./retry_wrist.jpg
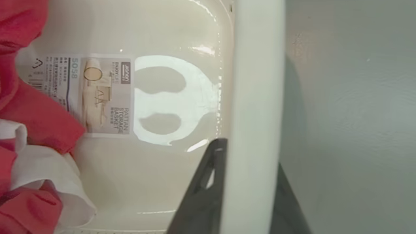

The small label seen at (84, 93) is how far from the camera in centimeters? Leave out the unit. 22
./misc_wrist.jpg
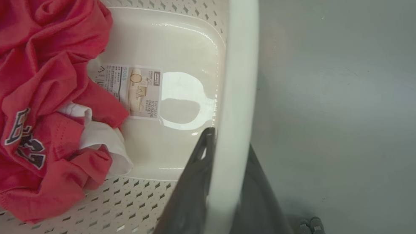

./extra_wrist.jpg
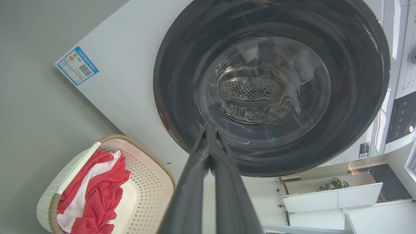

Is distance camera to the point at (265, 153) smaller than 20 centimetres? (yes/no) no
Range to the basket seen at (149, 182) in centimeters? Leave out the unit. 51
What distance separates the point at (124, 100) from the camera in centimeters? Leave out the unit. 44
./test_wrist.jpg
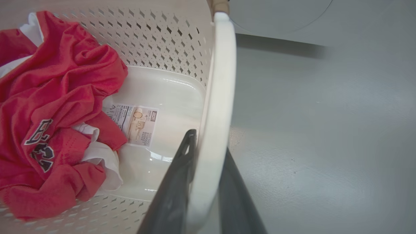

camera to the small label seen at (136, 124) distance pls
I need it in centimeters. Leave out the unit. 21
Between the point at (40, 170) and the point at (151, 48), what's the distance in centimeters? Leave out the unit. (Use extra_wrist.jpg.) 37
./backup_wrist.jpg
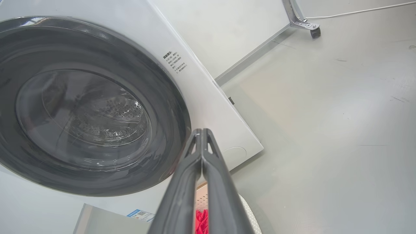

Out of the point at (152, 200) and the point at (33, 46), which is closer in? point at (33, 46)
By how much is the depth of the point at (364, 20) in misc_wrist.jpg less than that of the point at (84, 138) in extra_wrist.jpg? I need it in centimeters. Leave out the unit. 17
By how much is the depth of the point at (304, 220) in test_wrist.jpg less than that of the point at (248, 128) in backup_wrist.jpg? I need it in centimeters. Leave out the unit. 32
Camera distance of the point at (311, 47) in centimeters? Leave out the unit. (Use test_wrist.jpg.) 24
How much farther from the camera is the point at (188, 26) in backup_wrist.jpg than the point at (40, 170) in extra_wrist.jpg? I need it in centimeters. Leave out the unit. 48
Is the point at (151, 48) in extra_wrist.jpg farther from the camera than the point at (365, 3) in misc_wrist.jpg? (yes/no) yes
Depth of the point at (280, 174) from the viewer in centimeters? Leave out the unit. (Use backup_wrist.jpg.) 52
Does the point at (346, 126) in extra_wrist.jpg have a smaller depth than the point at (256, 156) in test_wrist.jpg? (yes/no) no
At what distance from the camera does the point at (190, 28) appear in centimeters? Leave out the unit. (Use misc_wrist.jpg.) 22
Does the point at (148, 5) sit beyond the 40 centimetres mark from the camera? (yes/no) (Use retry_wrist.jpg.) no
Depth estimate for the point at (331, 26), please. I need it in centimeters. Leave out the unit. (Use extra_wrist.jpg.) 25
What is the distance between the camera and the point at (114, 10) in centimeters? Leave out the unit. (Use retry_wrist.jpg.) 23
